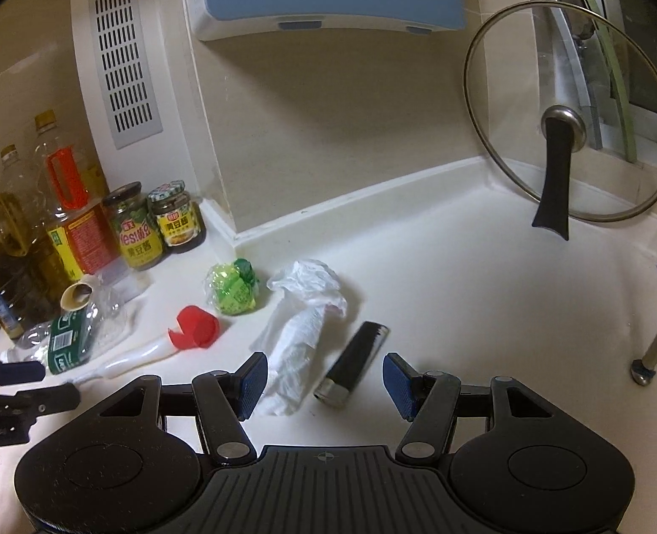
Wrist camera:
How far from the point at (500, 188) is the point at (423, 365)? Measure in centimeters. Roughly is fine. About 42 cm
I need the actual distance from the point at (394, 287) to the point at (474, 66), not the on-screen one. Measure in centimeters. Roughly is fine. About 40 cm
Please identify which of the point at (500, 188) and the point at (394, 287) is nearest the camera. The point at (394, 287)
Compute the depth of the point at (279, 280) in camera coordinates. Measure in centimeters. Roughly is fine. About 28 cm
